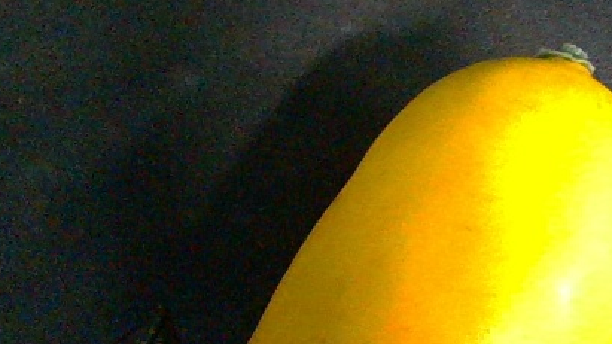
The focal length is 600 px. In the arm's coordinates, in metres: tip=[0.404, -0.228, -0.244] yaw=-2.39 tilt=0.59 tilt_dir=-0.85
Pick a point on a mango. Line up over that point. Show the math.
Mango: at (478, 331)
Going straight down, the gripper lands at: (405, 321)
Error right in the picture ≈ 0.005 m
Error up in the picture ≈ 0.004 m
Picture right, in the arm's axes = (cos(yaw), sin(yaw)) = (cos(-2.39), sin(-2.39)) = (-0.731, -0.683)
Picture up, in the arm's axes = (-sin(yaw), cos(yaw)) = (0.683, -0.731)
Move = error right · picture right + error up · picture up = 0.005 · (-0.731, -0.683) + 0.004 · (0.683, -0.731) = (-0.001, -0.006) m
Goal = tip + move = (0.404, -0.228) + (-0.001, -0.006) = (0.403, -0.234) m
Distance to move = √((-0.001)² + (-0.006)²) = 0.006 m
Lined up already (within 0.02 m)? 0.006 < 0.02, so yes
